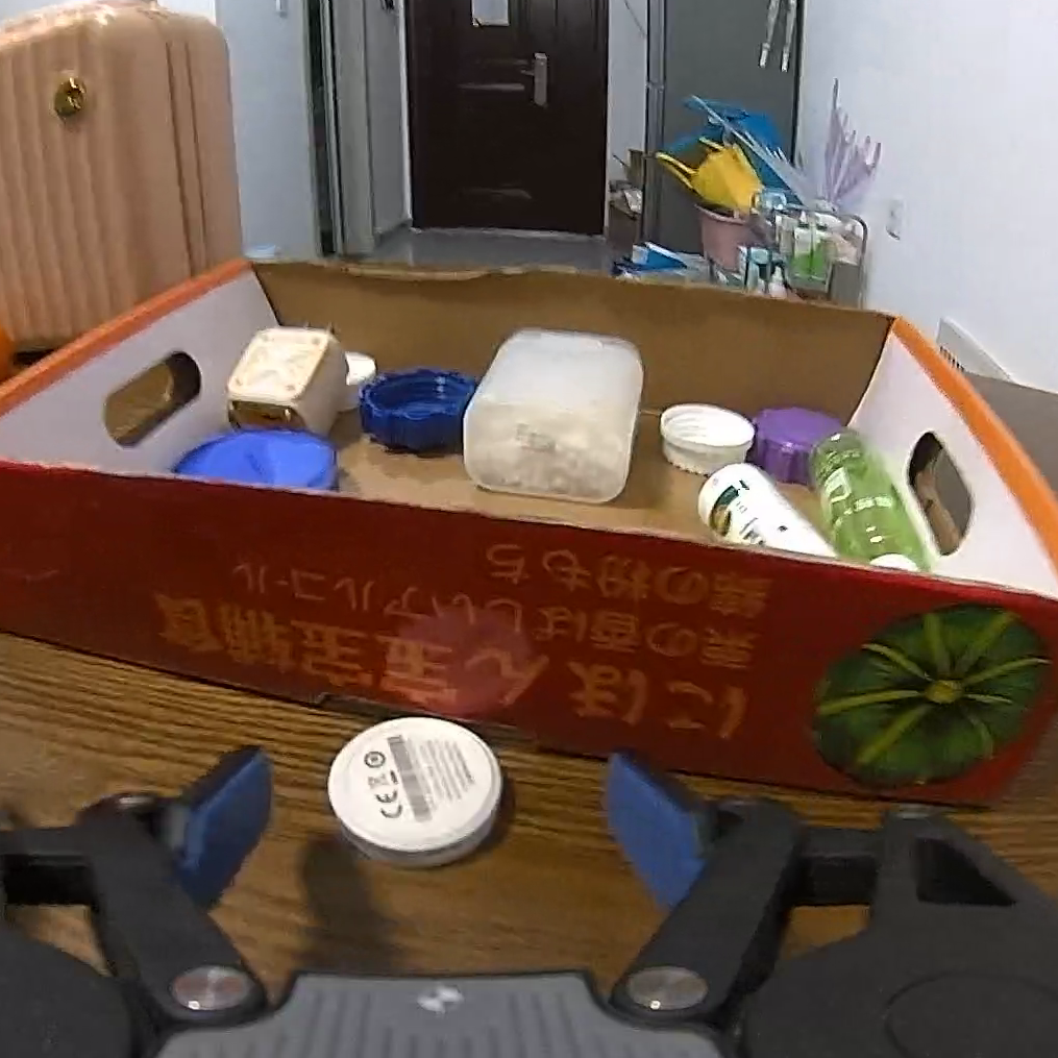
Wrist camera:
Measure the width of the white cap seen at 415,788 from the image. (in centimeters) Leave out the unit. 4.1
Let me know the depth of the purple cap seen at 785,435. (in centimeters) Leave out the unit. 30.9
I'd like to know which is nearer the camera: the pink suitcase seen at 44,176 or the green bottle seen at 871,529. green bottle
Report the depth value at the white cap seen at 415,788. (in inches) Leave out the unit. 7.0
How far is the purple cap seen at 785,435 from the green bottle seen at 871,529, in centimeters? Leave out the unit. 9.2
